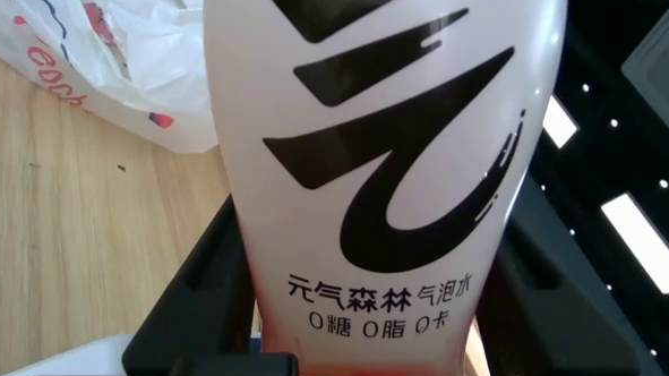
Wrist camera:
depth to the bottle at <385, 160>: 6.0 centimetres
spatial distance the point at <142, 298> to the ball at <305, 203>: Not visible
